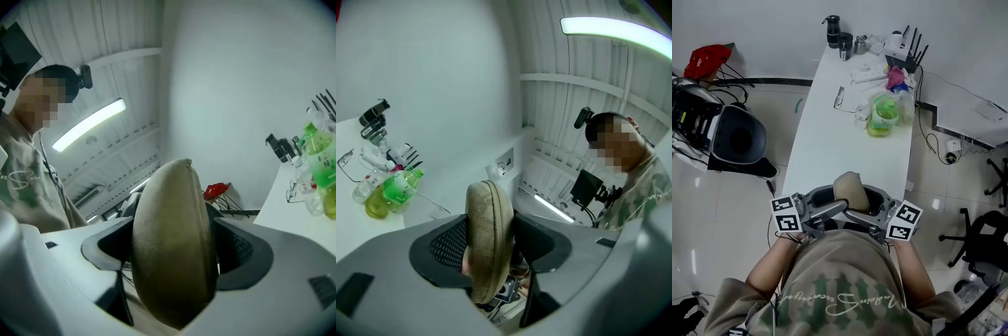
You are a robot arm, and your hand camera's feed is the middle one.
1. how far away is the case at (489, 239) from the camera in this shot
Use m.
0.077
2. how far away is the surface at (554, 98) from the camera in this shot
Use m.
1.307
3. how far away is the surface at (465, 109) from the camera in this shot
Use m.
0.933
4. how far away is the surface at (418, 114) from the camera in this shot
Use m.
0.621
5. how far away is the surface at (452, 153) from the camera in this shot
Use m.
1.032
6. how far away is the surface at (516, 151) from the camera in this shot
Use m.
1.750
